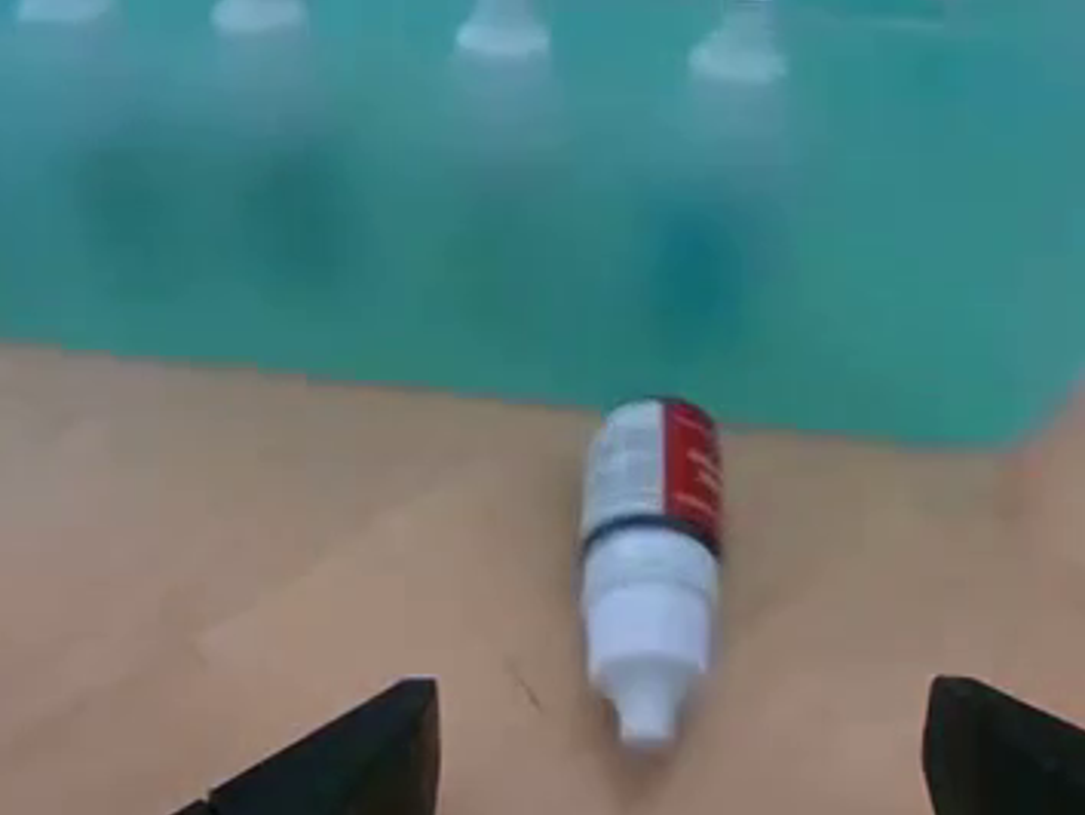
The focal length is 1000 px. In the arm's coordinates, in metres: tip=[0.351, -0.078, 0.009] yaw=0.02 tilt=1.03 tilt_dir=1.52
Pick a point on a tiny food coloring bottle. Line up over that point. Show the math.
Tiny food coloring bottle: pixel (651, 537)
Where the gripper would land: (640, 755)
Gap right in the image: about 0.000 m
Gap up in the image: about 0.024 m
Image right, in the arm's axes = (cos(yaw), sin(yaw)) = (cos(0.02), sin(0.02)) = (1.000, 0.020)
Image up, in the arm's axes = (-sin(yaw), cos(yaw)) = (-0.020, 1.000)
Move = gap right * image right + gap up * image up = 0.000 * (1.000, 0.020) + 0.024 * (-0.020, 1.000) = (0.000, 0.024) m
Target = tip + move = (0.351, -0.078) + (0.000, 0.024) = (0.351, -0.054) m
Distance to move = sqrt(0.000^2 + 0.024^2) = 0.024 m
Lined up already (within 0.02 m)? 0.024 >= 0.02, so no
